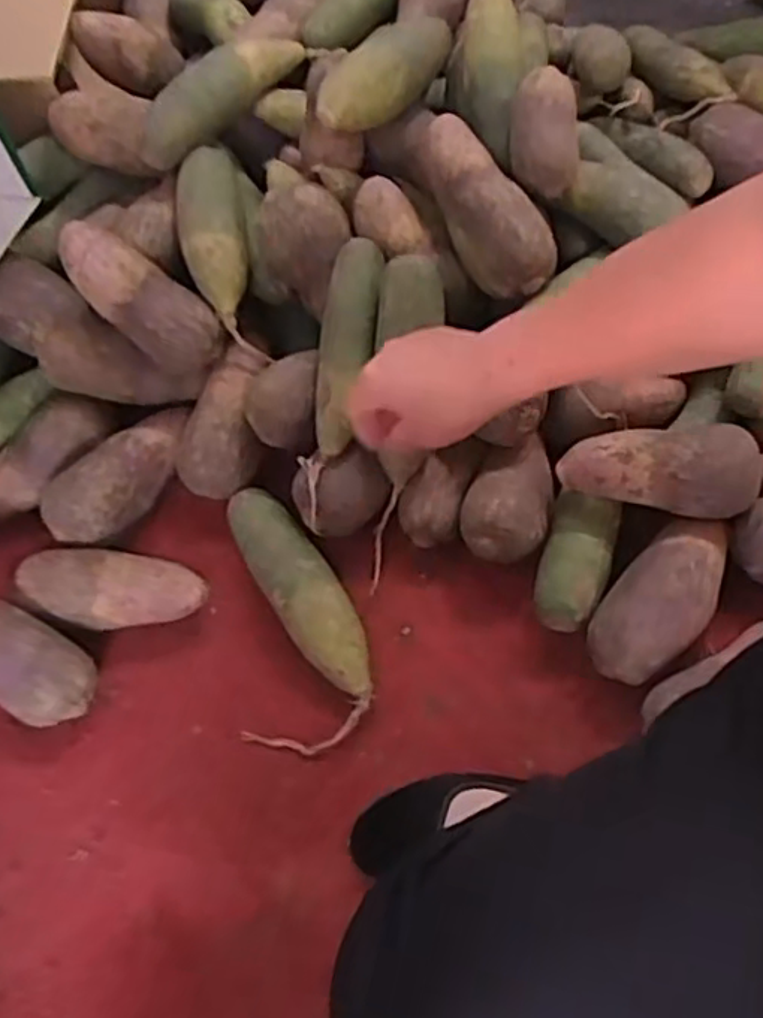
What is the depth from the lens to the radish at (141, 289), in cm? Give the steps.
Edge pixels: (62, 229), (214, 362)
Physical span across the view ≈ 17.9 cm
Apparent span = √((214 - 62)² + (362 - 229)²) = 202 px
Focal length ≈ 840 px
Depth = focal length × physical span / apparent span = 840 × 17.9 / 202 = 74.4 cm
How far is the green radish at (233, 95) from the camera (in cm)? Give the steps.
Edge pixels: (143, 160), (299, 43)
Physical span across the view ≈ 18.7 cm
Apparent span = √((299 - 143)² + (160 - 43)²) = 195 px
Depth = focal length × physical span / apparent span = 840 × 18.7 / 195 = 80.6 cm
